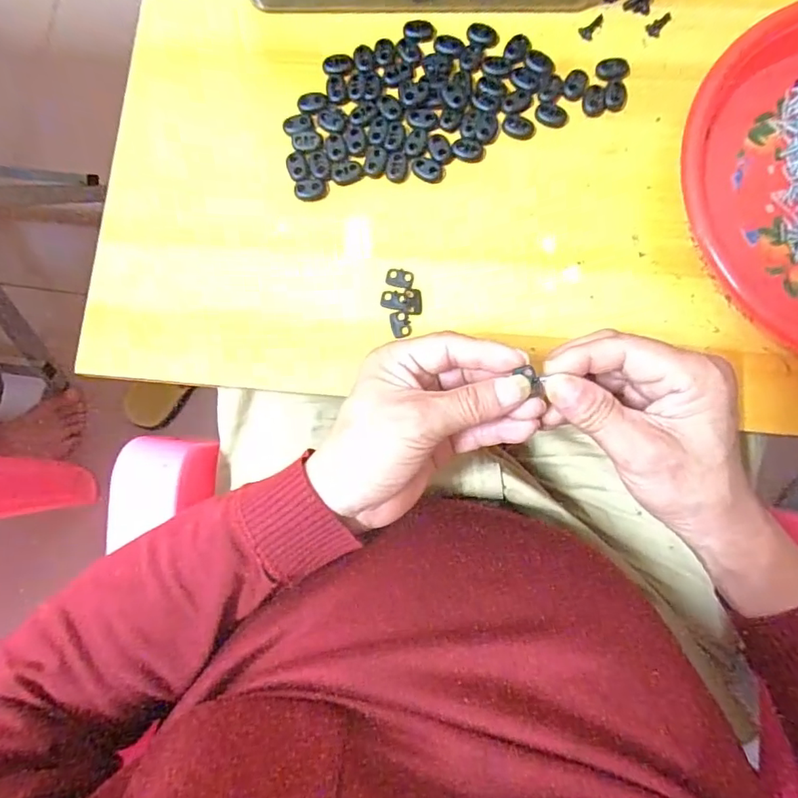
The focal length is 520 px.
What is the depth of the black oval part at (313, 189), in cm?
36.2
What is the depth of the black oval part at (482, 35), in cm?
36.6
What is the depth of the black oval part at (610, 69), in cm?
35.7
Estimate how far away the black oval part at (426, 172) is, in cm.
35.7
